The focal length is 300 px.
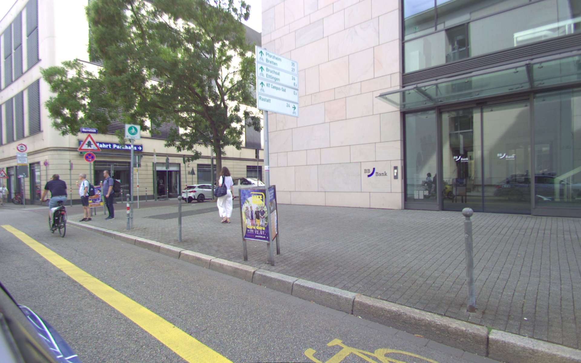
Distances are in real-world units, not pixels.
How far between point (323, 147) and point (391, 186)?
3216 millimetres

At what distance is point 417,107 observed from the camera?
10009 millimetres

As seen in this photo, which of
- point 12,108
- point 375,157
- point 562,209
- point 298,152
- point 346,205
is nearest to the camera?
point 562,209

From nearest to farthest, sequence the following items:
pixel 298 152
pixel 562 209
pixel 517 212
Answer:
pixel 562 209 < pixel 517 212 < pixel 298 152

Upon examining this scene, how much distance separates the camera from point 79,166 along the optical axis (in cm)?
2346

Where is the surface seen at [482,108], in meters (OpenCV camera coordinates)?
(5.96, -2.12, 9.15)

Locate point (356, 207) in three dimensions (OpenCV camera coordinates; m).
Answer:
(2.70, 1.01, 11.53)

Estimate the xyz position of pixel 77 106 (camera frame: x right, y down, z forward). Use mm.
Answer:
(-10210, -3547, 14815)

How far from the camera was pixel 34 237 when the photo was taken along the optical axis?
880 cm

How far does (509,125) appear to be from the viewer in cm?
2295

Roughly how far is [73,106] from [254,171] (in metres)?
26.4

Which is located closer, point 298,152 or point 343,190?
point 343,190

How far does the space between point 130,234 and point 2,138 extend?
1331 inches

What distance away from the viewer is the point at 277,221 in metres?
5.40

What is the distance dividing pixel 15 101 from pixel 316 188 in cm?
3141

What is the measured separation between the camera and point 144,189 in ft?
90.7

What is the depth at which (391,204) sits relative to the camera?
1064 cm

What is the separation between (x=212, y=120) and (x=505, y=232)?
1664 centimetres

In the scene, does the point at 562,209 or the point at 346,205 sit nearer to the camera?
the point at 562,209

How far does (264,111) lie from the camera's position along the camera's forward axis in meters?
5.01

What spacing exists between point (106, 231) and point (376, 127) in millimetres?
9498

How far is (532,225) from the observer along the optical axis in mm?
6991

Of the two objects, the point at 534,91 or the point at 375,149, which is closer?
the point at 534,91
